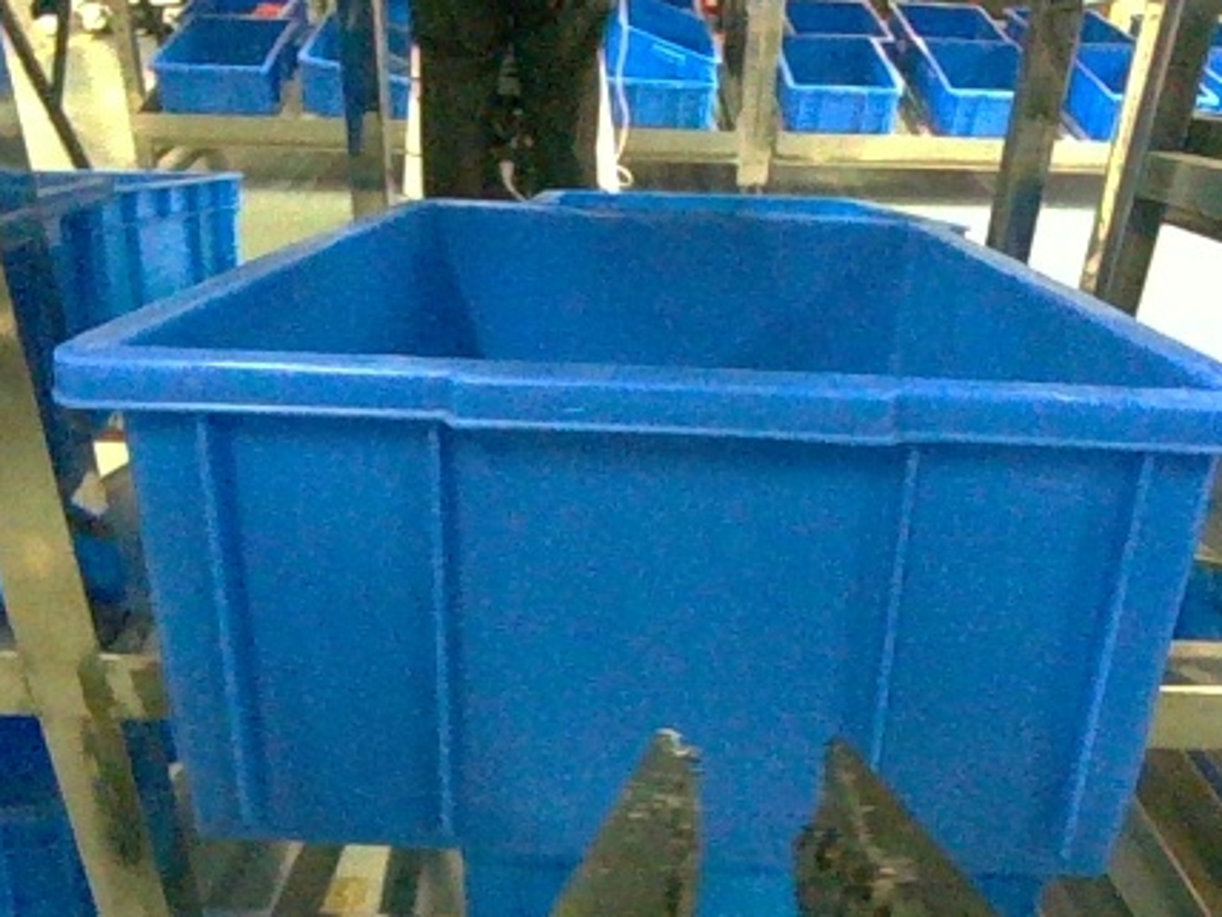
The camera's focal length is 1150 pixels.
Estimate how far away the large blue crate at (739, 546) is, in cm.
33.6
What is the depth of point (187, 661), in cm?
35.5
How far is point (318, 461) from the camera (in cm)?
32.4
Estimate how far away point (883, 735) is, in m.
0.355
